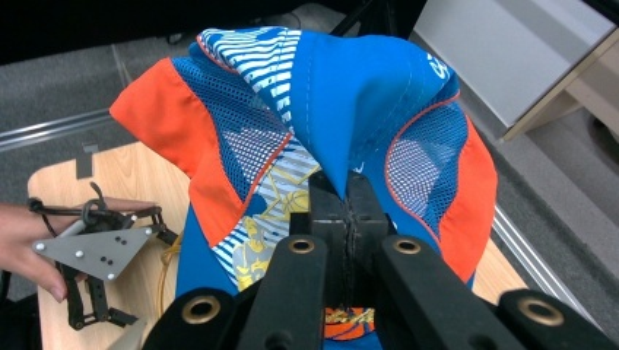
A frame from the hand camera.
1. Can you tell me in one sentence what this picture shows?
A black gripper is holding a blue and orange fabric item with mesh panels above a wooden surface, while a person's hand is next to a small mechanical device on the left.
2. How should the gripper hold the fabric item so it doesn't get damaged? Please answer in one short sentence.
Pinch a fold of the solid fabric gently and avoid snagging the mesh.
3. I want to know how far the point at (602, 234) is from the camera. Answer in cm. Answer in JSON.
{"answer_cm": 126}
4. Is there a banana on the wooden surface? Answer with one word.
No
5. Taking depth into account, what's the distance between the blue cloth at (351, 108) and the point at (391, 99)? Answer in cm. Answer in JSON.
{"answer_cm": 2}
6. The blue cloth at (351, 108) vs the point at (594, 254): is the first one nearer the camera? Answer in JSON.
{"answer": true}
